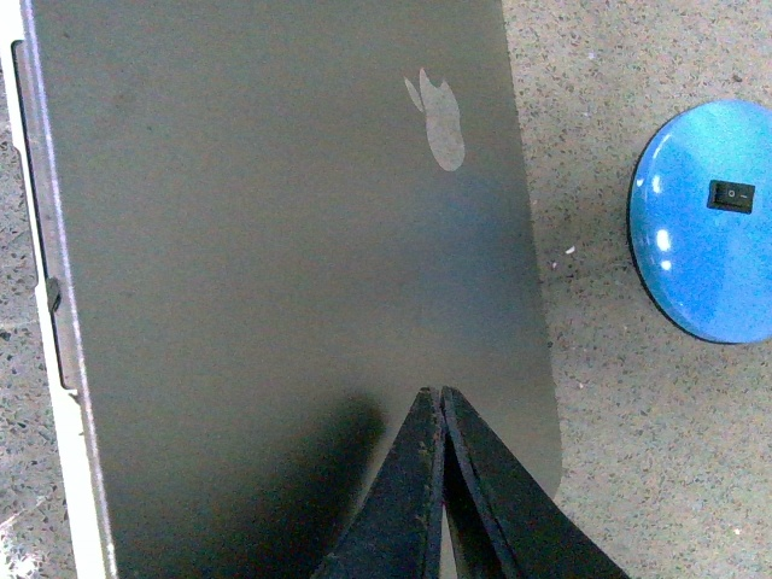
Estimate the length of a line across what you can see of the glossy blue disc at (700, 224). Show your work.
Physical size ≈ 13.0 cm
Opposite edges: (700, 106), (700, 337)
Apparent size = 337 - 106 = 231 px
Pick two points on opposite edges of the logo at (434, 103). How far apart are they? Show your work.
Physical size ≈ 3.3 cm
Opposite edges: (421, 69), (459, 165)
Apparent size = √((459 - 421)² + (165 - 69)²) = 103 px
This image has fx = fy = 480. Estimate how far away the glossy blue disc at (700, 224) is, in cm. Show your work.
Distance = focal length × physical size / apparent size = 480 × 13.0 / 231 = 27.0 cm
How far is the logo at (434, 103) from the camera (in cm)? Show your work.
Distance = focal length × physical size / apparent size = 480 × 3.3 / 103 = 15.4 cm
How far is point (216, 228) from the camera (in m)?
0.08
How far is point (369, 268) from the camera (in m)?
0.11
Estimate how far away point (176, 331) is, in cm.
7.1
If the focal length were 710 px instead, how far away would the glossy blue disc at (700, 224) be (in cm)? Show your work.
Distance = focal length × physical size / apparent size = 710 × 13.0 / 231 = 40.0 cm
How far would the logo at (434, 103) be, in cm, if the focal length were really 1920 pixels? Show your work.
Distance = focal length × physical size / apparent size = 1920 × 3.3 / 103 = 61.5 cm
